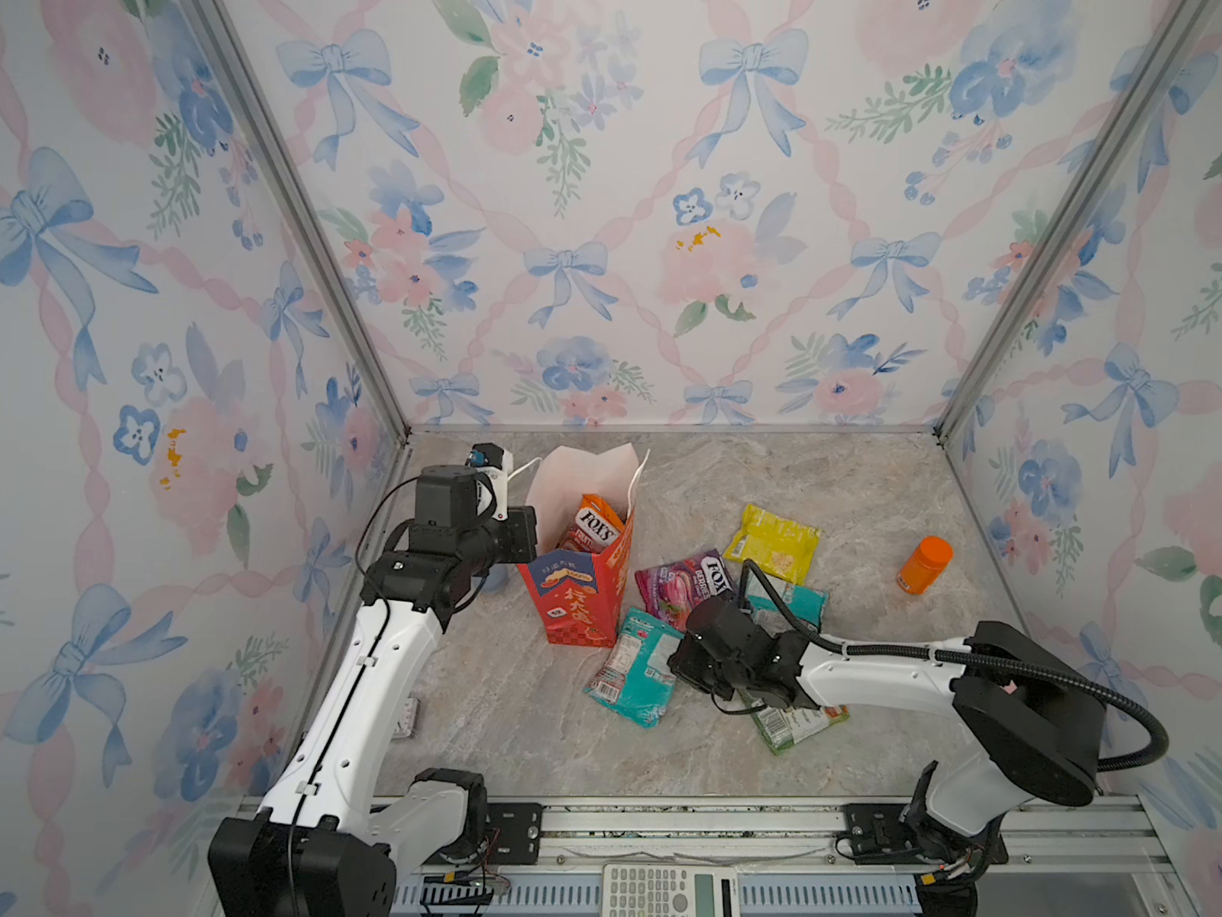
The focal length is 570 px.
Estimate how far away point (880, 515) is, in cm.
109.5
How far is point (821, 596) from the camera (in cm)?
95.6
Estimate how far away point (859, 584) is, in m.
1.00
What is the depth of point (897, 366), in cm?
115.2
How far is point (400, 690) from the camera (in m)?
0.48
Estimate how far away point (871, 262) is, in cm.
98.5
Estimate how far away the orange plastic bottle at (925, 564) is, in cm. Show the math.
Endpoints: (906, 590), (944, 537)
True span ≈ 10.9 cm
Span in pixels = √((944 - 906)² + (590 - 537)²) = 65 px
Distance = focal length × true span / span in pixels = 570 × 10.9 / 65 = 95.6 cm
